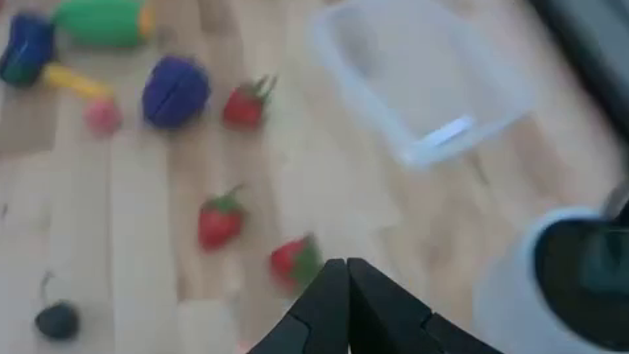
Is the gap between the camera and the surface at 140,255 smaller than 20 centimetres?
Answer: no
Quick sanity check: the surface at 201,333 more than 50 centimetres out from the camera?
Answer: no
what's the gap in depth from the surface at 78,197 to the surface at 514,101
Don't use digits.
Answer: nine centimetres
